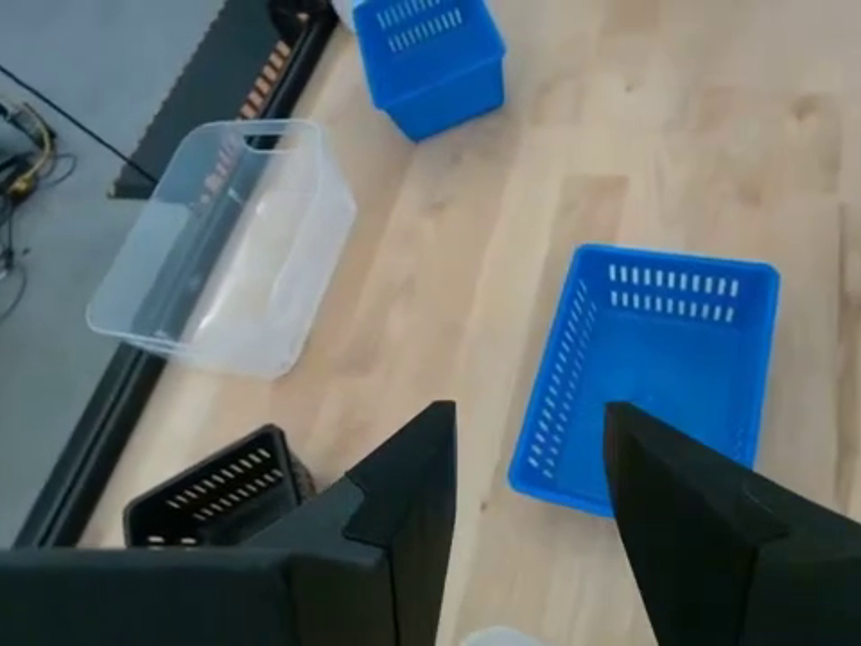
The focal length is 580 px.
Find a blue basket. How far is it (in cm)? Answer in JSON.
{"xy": [659, 343], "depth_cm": 36.5}
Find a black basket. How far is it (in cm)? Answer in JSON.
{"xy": [228, 496], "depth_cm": 38.0}
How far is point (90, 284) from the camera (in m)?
1.91
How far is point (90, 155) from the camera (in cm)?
222.3
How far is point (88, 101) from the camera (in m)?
2.38
